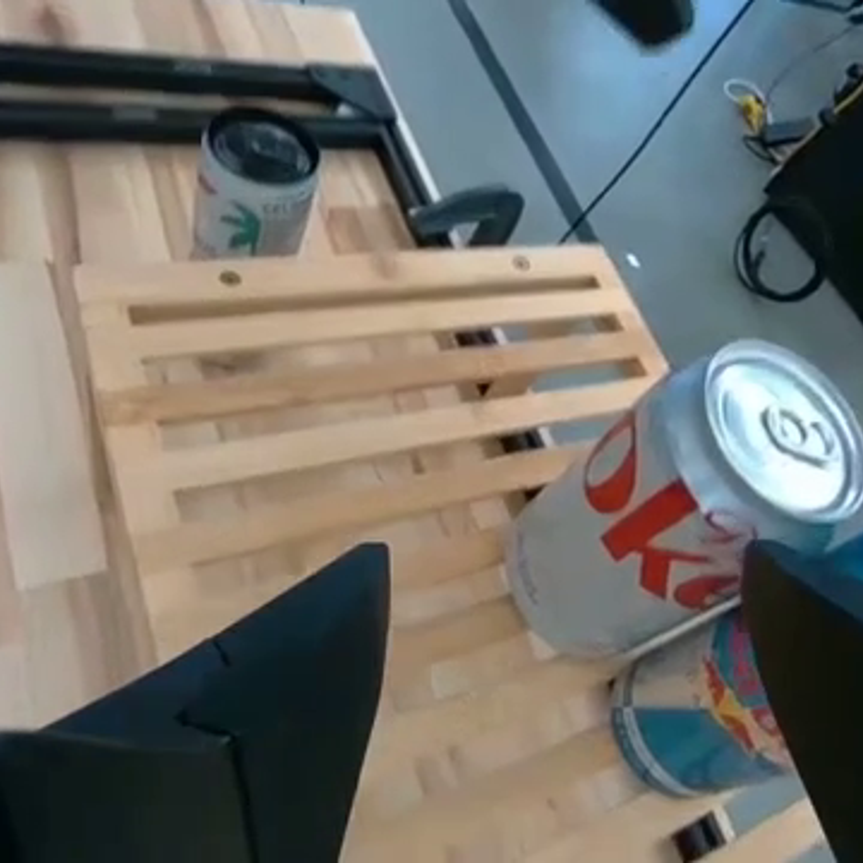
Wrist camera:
Please estimate how far the silver-and-red can near (729, 466) lies ahead of the gripper tips along its pointing axis. Use cm. A rough figure will do. Answer in JSON.
=> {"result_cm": 8}
What's the depth to the silver can near (260, 154), in cm? A rough figure will do. Answer in JSON.
=> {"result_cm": 38}
Is the silver can near (260, 154) positioned to the left or right of the gripper in this frame? Answer in JSON.
=> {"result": "left"}
Within 2.5 cm, is the end effector aimed at the silver-and-red can near (729, 466)? Answer in JSON.
=> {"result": false}
